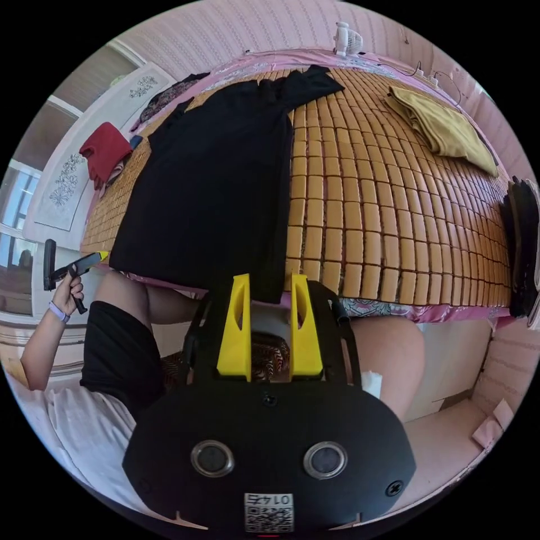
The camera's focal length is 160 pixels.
In camera coordinates, the point at (360,280) has a depth of 0.16 m.
The photo places the point at (336,187) at a depth of 0.18 m.
The depth of the point at (310,185) is 0.19 m.
As the crow flies, the point at (172,203) to the point at (306,154) is 0.24 m.
The point at (251,255) lies at roughly 0.19 m from the camera.
The direct distance between the point at (172,365) and the point at (336,187) works out to 0.51 m.
